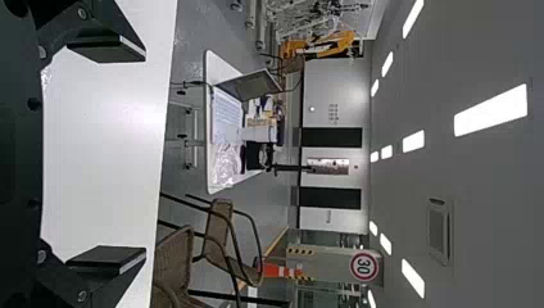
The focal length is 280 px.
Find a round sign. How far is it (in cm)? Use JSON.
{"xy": [363, 265], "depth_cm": 445.7}
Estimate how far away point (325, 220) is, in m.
10.086
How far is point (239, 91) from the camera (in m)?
1.308
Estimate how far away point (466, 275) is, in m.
3.045
